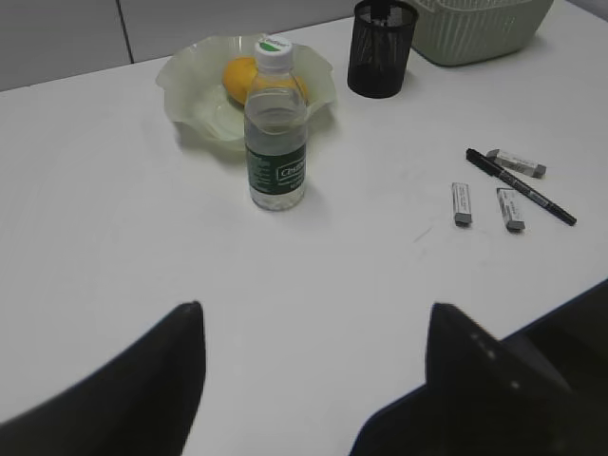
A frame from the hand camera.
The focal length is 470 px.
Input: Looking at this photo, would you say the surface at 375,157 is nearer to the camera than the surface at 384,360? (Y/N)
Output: N
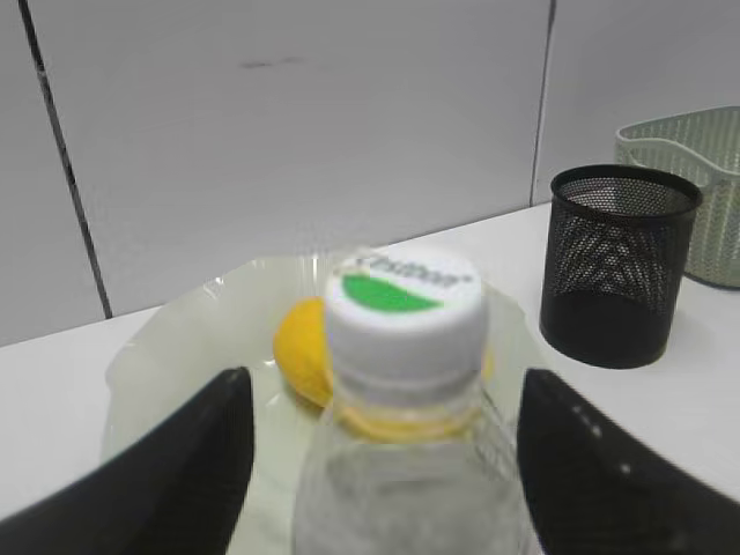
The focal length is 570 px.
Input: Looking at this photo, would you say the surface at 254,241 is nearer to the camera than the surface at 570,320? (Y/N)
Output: N
